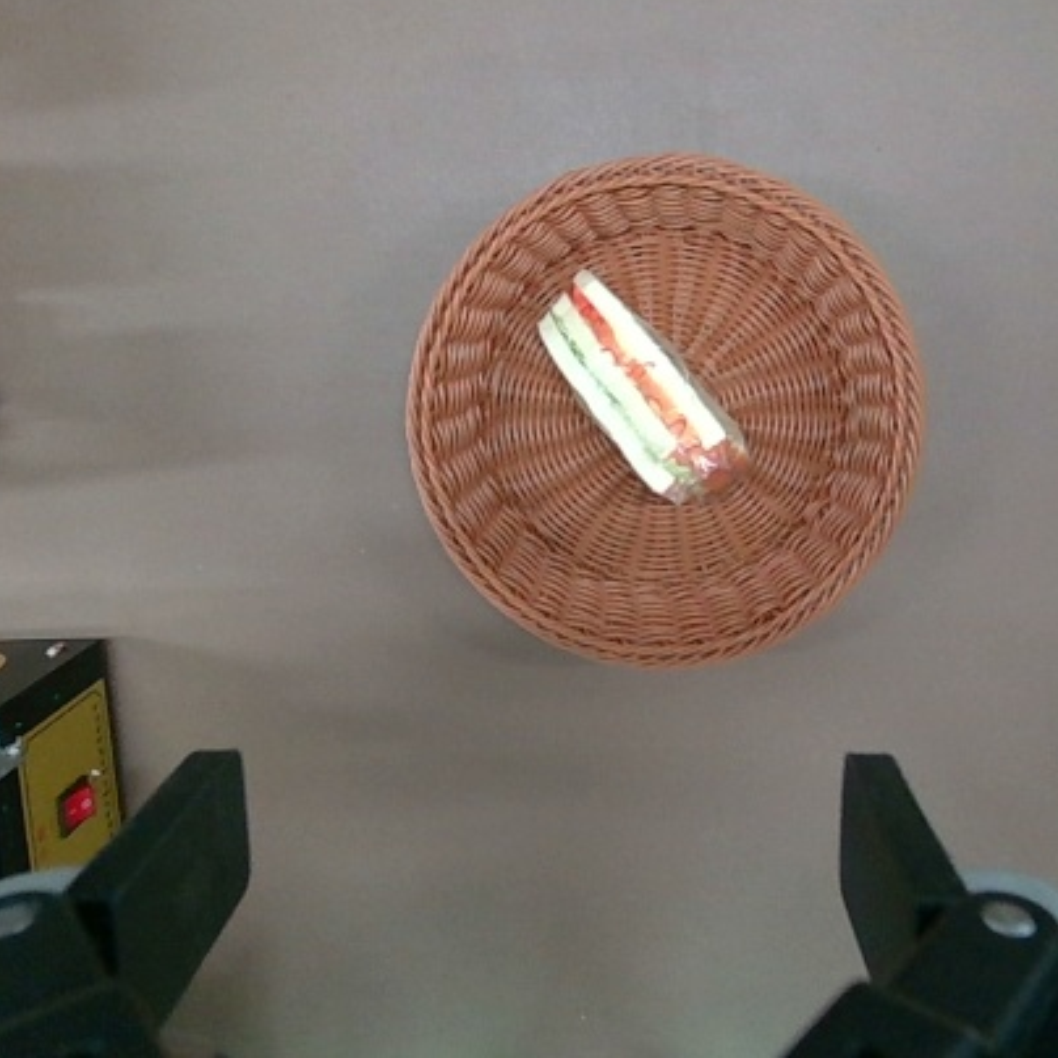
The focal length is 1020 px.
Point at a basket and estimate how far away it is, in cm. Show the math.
Location: (493, 511)
Endpoints: (482, 595), (847, 230)
Apparent size = √((847 - 482)² + (595 - 230)²) = 516 px
True size ≈ 29.4 cm
Depth = focal length · true size / apparent size = 1020 · 29.4 / 516 = 58.1 cm
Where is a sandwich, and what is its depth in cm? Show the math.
Location: (640, 388)
Endpoints: (595, 421), (675, 354)
Apparent size = √((675 - 595)² + (421 - 354)²) = 104 px
True size ≈ 5.5 cm
Depth = focal length · true size / apparent size = 1020 · 5.5 / 104 = 53.9 cm
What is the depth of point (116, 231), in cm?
61.9
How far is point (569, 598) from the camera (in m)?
0.616
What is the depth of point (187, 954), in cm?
12.8
